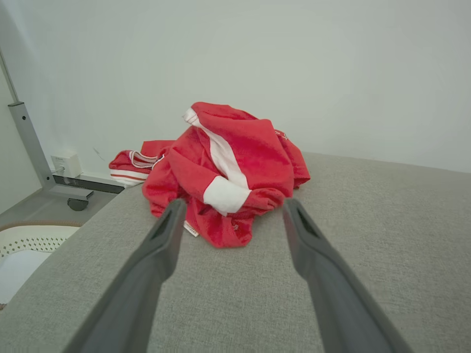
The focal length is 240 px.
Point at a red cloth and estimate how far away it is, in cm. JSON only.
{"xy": [231, 167], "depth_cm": 27.5}
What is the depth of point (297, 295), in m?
0.195
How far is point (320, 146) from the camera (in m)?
0.668
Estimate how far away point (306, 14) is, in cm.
52.8
